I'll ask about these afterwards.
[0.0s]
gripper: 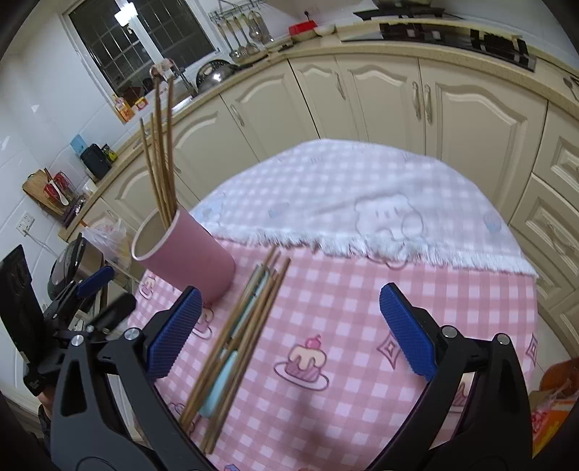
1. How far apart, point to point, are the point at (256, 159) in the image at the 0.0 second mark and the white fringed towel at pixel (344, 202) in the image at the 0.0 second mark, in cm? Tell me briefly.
It's about 111 centimetres.
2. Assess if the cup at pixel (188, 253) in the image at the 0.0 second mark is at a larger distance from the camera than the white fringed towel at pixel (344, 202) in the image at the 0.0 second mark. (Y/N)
N.
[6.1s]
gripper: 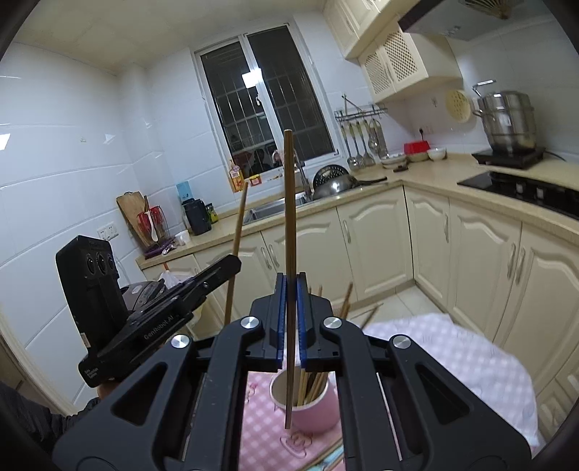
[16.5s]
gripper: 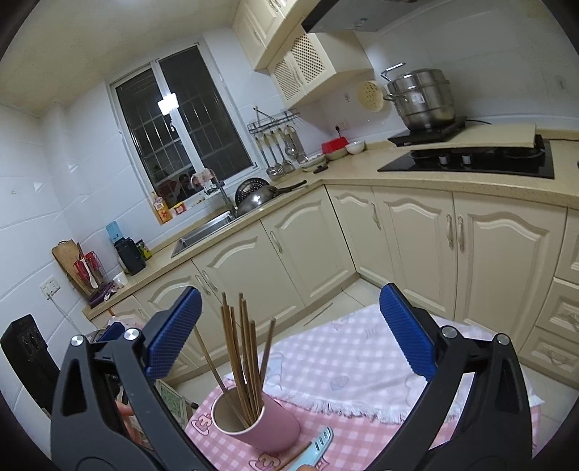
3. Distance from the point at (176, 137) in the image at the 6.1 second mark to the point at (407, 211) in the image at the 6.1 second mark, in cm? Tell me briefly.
I'd say 175 centimetres.
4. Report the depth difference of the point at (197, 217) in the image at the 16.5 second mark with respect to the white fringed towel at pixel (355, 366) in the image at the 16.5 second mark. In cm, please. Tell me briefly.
Roughly 132 centimetres farther from the camera.
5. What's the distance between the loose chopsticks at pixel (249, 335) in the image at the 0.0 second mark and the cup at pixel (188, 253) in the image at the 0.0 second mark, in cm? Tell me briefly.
approx 11 centimetres
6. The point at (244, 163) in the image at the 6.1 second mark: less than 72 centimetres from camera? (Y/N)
N.
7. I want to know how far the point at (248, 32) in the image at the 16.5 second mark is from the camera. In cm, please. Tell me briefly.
Around 123 centimetres.
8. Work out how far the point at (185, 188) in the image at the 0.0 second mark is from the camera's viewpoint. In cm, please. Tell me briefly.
Maybe 116 centimetres.
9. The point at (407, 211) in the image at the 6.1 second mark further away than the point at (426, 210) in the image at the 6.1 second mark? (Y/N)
Y.
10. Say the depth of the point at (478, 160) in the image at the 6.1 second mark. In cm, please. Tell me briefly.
I'd say 66 centimetres.
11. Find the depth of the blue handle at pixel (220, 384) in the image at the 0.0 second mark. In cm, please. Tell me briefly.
About 18 centimetres.
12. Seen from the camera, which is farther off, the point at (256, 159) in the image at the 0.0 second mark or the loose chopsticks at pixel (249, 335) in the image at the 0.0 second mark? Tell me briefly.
The point at (256, 159) in the image at the 0.0 second mark lies farther out.
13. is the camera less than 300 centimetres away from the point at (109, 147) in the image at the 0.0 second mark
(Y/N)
Y.
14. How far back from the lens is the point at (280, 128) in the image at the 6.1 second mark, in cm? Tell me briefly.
Depth: 169 centimetres.
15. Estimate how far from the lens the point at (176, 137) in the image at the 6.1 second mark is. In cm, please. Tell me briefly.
Maybe 152 centimetres.
